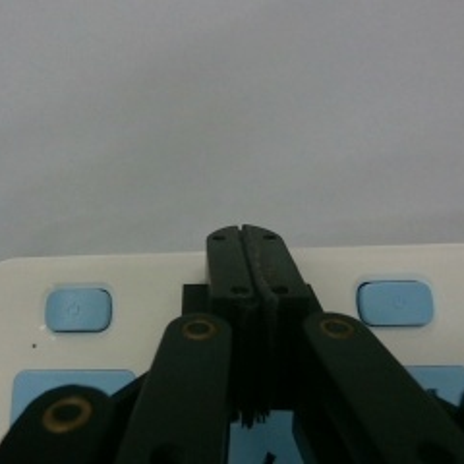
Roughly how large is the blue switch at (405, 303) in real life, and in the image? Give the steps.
True size: about 1.9 cm
Edges: (358, 303), (432, 303)
Size in pixels = 432 - 358 = 74 px
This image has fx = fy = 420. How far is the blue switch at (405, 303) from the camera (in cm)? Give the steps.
Depth = focal length * true size / size in pixels = 420 * 1.9 / 74 = 10.8 cm
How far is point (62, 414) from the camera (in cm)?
5.6
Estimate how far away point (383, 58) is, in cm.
16.1
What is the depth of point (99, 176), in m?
0.158
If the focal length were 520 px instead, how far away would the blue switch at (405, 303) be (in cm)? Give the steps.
Depth = focal length * true size / size in pixels = 520 * 1.9 / 74 = 13.4 cm
